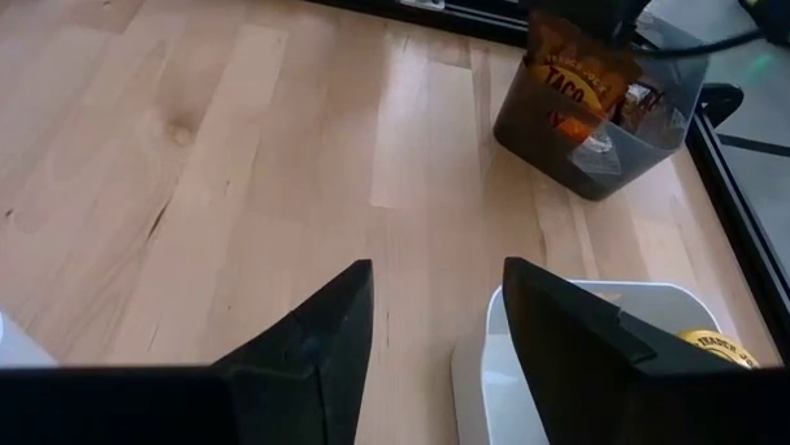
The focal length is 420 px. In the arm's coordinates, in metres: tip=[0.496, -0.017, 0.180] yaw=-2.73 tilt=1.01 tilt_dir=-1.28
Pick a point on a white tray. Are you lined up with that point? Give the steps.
White tray: pixel (502, 392)
Where the gripper would land, going straight down: (352, 417)
Error right in the picture ≈ 0.094 m
Error up in the picture ≈ 0.019 m
Picture right, in the arm's axes = (cos(yaw), sin(yaw)) = (cos(-2.73), sin(-2.73)) = (-0.916, -0.400)
Picture up, in the arm's axes = (-sin(yaw), cos(yaw)) = (0.400, -0.916)
Move = error right · picture right + error up · picture up = 0.094 · (-0.916, -0.400) + 0.019 · (0.400, -0.916) = (-0.079, -0.055) m
Goal = tip + move = (0.496, -0.017) + (-0.079, -0.055) = (0.417, -0.072) m
Length of the move = √((-0.079)² + (-0.055)²) = 0.096 m
Lined up (within 0.02 m)? 0.096 ≥ 0.02, so no
